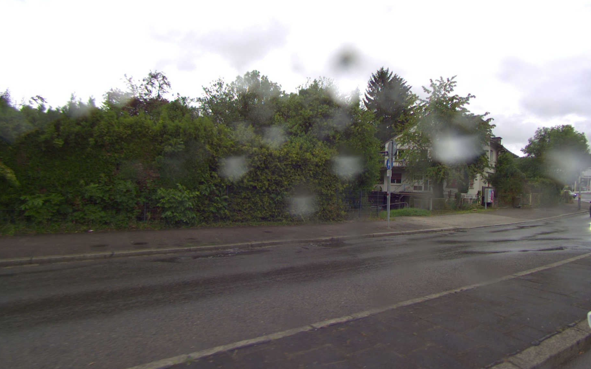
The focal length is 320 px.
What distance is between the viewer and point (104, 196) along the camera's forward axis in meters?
8.81

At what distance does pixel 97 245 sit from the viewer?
8.77 m

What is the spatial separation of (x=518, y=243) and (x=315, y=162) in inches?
281

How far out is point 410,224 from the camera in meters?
12.6

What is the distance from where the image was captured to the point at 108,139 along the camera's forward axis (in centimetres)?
868

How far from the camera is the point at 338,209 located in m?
13.2

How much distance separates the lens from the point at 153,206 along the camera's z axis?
9663 millimetres

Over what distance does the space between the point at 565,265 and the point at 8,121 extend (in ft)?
40.5

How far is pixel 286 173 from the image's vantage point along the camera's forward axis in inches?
462

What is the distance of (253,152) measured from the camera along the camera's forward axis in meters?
11.1

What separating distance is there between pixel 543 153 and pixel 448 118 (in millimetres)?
16877

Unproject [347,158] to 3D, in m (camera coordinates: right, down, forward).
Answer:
(2.45, -1.19, 14.94)

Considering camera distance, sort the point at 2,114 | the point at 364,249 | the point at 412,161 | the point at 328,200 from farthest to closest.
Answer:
1. the point at 412,161
2. the point at 364,249
3. the point at 328,200
4. the point at 2,114

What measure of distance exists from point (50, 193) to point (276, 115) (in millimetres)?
10044

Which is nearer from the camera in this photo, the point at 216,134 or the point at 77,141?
the point at 77,141

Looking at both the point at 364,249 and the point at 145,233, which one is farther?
the point at 364,249

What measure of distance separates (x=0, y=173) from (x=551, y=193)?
1719 inches

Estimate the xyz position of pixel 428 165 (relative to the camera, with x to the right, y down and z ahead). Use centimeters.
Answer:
(1130, -155, 2710)

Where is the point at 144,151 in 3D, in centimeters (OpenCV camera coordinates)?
(-439, -91, 924)

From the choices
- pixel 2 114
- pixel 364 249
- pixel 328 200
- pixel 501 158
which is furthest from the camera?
pixel 501 158

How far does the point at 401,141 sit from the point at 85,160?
1118 inches

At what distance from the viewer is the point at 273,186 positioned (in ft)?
38.2

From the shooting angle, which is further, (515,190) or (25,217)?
(515,190)
